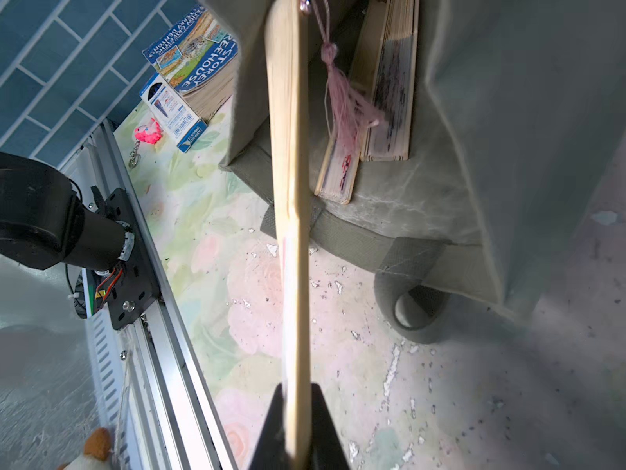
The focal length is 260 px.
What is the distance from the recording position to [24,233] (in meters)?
0.22

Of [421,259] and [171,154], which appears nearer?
[421,259]

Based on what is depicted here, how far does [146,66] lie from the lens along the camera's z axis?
469 mm

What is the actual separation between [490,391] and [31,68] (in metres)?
0.68

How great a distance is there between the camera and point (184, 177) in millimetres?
343

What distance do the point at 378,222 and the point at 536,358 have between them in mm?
122

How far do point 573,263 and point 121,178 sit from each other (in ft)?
1.71

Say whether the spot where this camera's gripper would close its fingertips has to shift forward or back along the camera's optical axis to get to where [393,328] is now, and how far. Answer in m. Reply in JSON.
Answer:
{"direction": "forward", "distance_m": 0.106}

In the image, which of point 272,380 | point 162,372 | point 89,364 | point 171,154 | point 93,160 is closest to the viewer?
point 272,380

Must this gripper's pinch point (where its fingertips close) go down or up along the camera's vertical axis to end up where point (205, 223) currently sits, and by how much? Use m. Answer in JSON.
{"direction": "up", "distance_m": 0.065}

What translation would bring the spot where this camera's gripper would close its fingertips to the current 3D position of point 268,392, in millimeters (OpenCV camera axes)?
(-30, 70, 121)

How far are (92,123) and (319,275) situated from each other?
1.771 ft

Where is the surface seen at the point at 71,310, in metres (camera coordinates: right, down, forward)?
(-0.344, 0.099, 0.342)

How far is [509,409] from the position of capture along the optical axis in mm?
164

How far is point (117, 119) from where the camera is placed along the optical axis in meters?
0.49

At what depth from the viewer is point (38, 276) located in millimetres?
399

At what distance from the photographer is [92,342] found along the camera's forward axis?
0.31m

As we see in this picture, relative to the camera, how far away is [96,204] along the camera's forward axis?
0.36 m

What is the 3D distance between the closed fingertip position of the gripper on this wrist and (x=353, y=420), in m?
0.12

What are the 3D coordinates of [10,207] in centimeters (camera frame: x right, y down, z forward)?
(-26.8, -2.3, 21.1)

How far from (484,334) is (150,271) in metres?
0.33

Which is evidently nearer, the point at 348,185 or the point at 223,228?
the point at 348,185

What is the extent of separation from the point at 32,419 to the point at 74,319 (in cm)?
12.0

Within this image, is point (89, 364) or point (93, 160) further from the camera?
point (93, 160)

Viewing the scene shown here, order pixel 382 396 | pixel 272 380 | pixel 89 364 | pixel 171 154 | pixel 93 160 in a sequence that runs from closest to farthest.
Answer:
pixel 382 396 → pixel 272 380 → pixel 89 364 → pixel 171 154 → pixel 93 160

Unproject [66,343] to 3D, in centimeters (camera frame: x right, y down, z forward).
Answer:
(-33.2, 13.6, 32.3)

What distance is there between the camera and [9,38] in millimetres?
350
